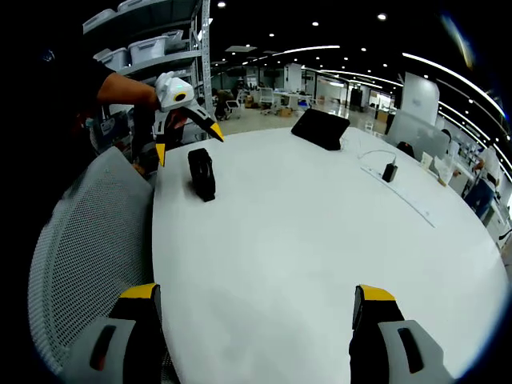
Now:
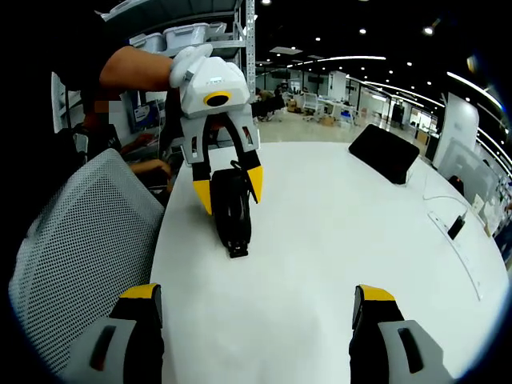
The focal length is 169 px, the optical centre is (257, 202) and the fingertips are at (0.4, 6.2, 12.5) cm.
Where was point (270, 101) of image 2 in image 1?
[227, 100]
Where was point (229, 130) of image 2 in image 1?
[192, 118]
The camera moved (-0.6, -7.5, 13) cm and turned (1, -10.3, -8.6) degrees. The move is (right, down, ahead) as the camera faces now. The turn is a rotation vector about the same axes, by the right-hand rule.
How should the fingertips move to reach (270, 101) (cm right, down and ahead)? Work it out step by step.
Match in image 1: (227, 100)
Lens distortion: too large to triangulate
Estimated depth ≈ 21.6 cm
Right of the camera ≈ 1.9 cm
Down from the camera ≈ -14.9 cm
From the fingertips = (right, down, depth) - fingertips = (1.9, -14.9, 21.6) - (0.4, 6.2, 12.5) = (1.5, -21.1, 9.1) cm
Between the fingers? no
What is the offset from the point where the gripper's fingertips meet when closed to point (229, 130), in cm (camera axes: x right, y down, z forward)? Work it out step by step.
Match in image 1: (192, 118)
Lens distortion: too large to triangulate
Estimated depth ≈ 20.9 cm
Right of the camera ≈ -3.8 cm
Down from the camera ≈ -9.6 cm
From the fingertips = (right, down, depth) - fingertips = (-3.8, -9.6, 20.9) - (0.4, 6.2, 12.5) = (-4.2, -15.8, 8.4) cm
Between the fingers? no
